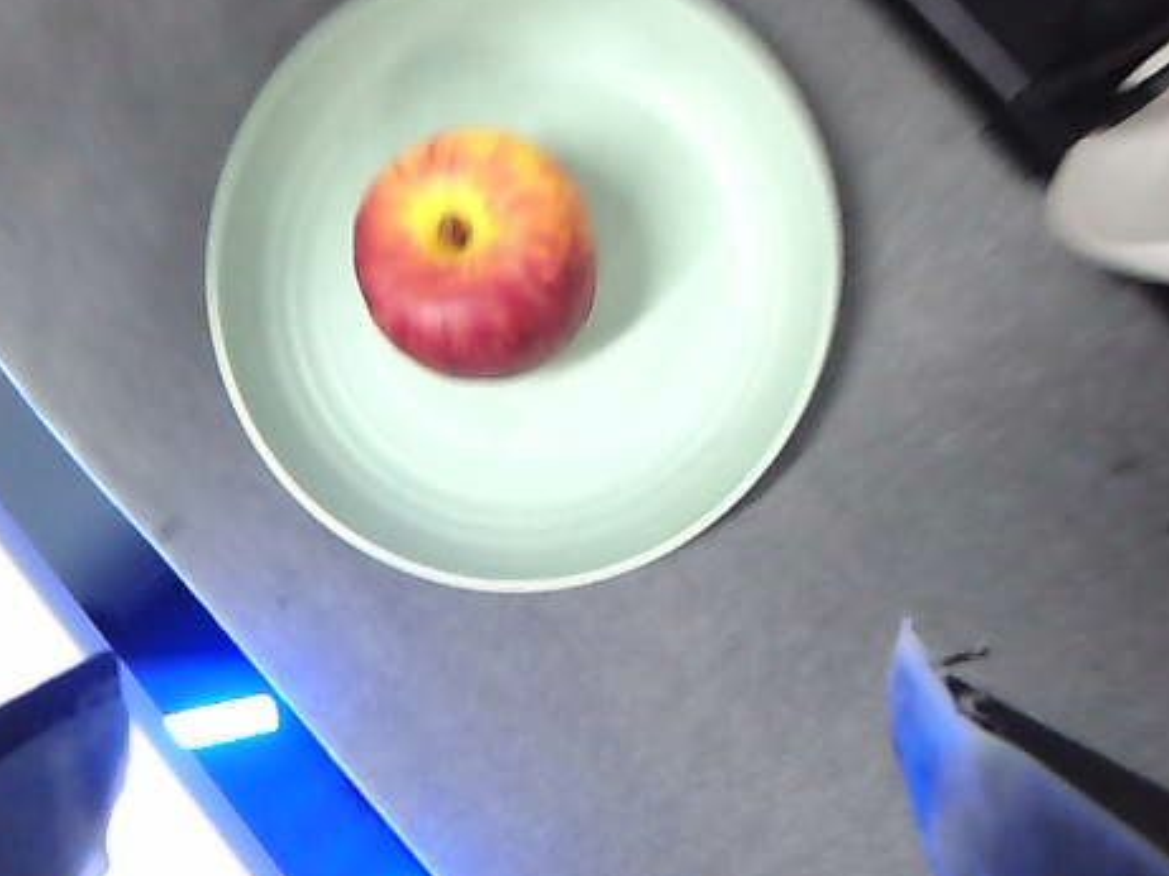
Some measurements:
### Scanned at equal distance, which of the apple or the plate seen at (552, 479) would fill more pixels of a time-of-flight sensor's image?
the plate

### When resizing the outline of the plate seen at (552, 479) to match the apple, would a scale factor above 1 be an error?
yes

